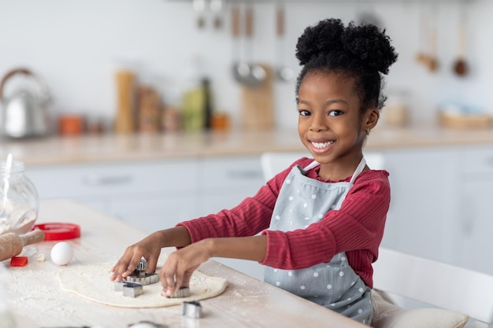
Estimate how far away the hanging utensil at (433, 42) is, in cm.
408.6
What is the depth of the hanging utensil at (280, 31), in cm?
379.9
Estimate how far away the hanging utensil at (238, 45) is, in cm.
373.6
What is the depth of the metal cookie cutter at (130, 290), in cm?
121.9
